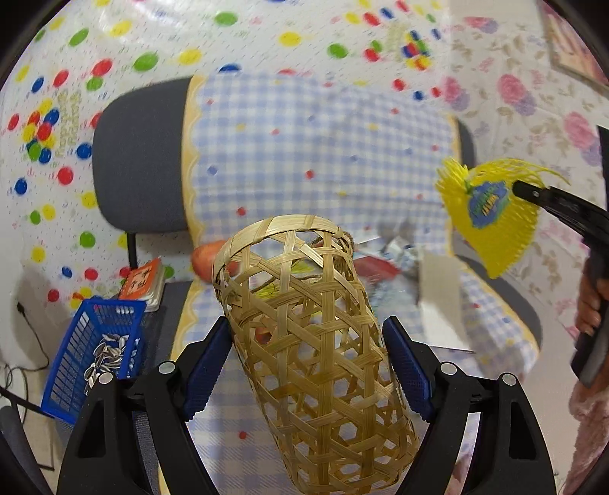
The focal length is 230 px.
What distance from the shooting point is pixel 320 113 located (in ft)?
1.109

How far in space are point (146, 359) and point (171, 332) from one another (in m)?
0.055

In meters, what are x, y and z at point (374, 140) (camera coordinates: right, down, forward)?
(0.125, -0.220, 0.382)

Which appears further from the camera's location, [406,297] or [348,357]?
[406,297]

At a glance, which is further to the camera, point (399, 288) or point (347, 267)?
point (399, 288)

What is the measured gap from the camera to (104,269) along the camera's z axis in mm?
423

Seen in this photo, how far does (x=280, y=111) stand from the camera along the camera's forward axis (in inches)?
12.62

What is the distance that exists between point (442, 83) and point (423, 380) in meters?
0.915

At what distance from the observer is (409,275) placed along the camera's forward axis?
0.409 m

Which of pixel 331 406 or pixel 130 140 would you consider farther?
pixel 130 140

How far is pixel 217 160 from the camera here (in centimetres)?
32.3

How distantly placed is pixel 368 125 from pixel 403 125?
8.8 centimetres

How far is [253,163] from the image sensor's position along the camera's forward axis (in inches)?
13.32

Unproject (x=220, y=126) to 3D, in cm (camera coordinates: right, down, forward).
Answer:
(-13.5, -20.8, 30.7)

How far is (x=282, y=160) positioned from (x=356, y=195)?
151 millimetres

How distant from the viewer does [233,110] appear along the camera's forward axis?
0.999 ft

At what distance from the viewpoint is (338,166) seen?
38.0 centimetres

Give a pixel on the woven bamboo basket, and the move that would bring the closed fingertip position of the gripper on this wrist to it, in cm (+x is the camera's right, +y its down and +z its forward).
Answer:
[304, 324], offset (-0.1, -0.6, -2.8)
